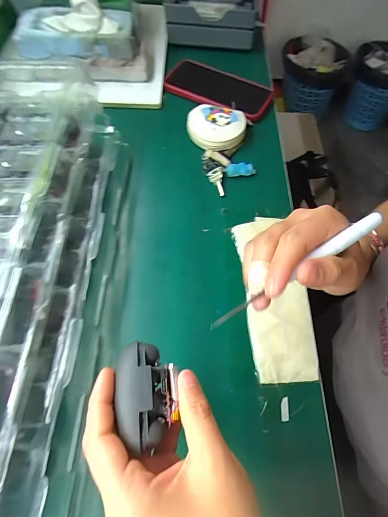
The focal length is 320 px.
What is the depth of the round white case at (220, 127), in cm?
46.4
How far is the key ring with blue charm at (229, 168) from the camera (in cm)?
43.3
